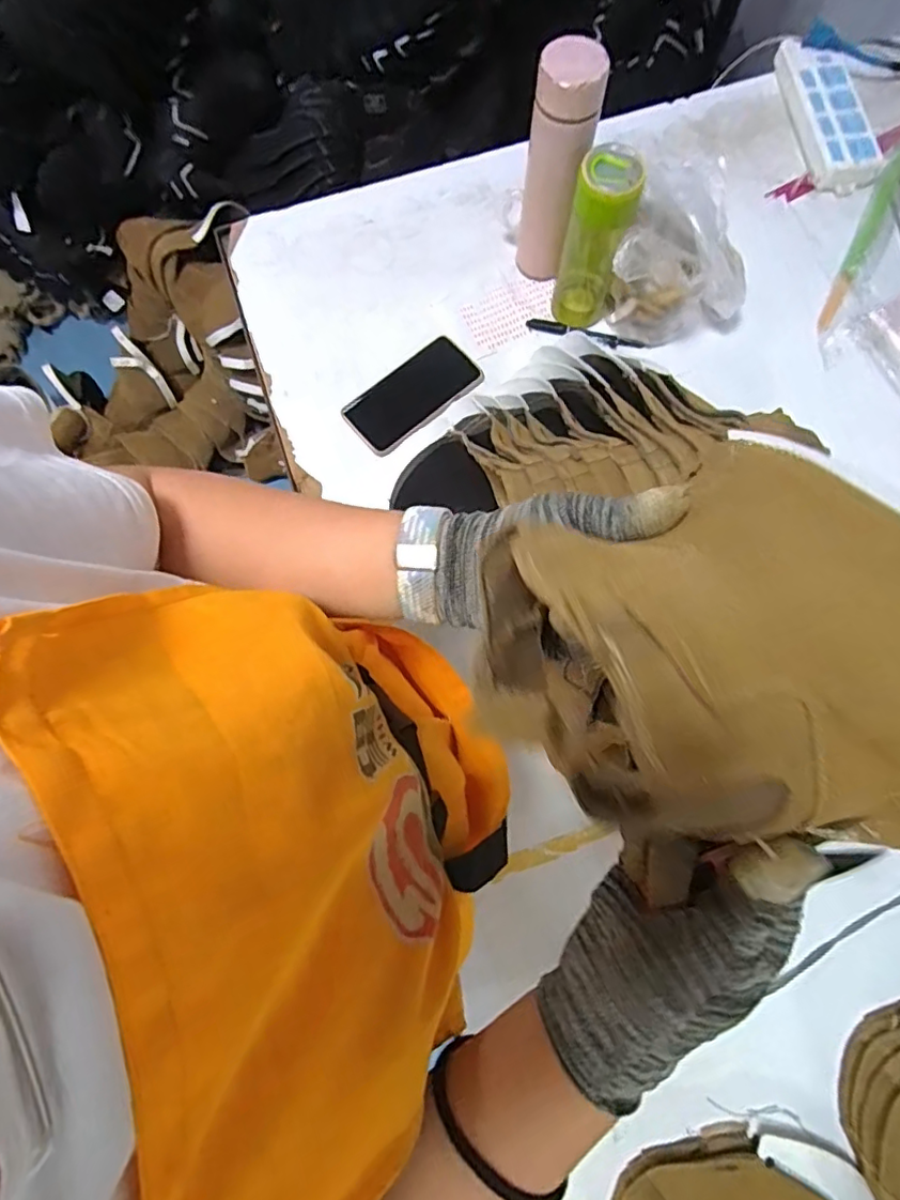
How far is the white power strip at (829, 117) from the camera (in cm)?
80.6
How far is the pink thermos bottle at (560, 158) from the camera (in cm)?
66.1
